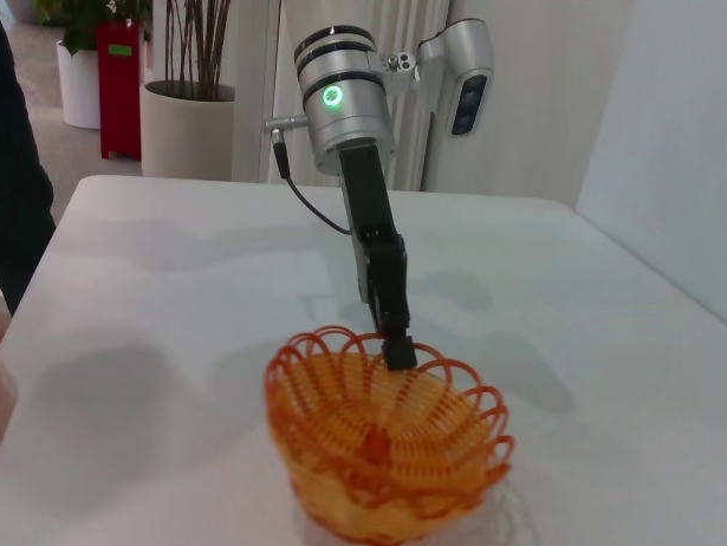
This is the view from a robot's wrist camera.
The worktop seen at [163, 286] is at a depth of 585 mm.
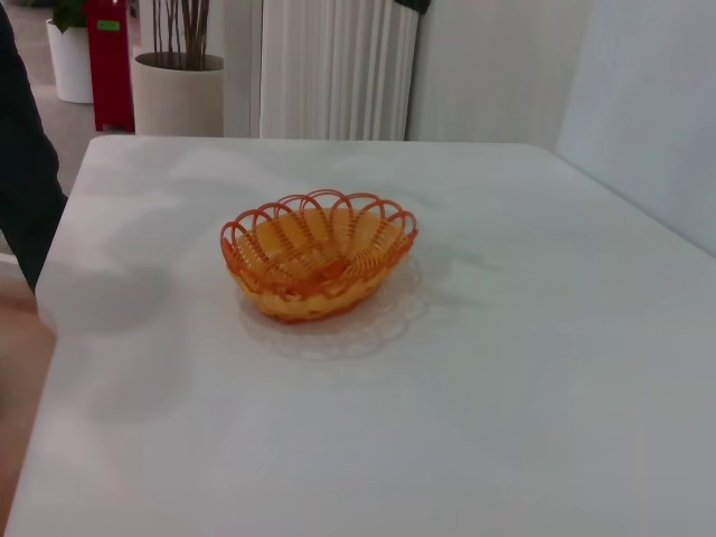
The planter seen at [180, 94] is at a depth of 2175 mm.
